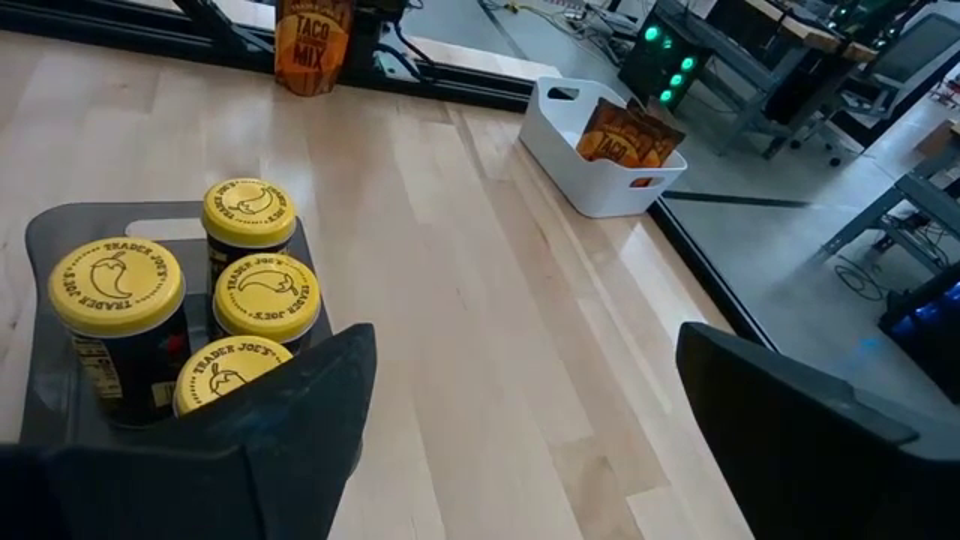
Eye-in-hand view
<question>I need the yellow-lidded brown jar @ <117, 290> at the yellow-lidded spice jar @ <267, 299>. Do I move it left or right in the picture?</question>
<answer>Right</answer>
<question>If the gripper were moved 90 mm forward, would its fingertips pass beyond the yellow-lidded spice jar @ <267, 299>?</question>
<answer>No</answer>
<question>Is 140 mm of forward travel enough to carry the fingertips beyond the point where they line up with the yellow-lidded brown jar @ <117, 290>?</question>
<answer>Yes</answer>
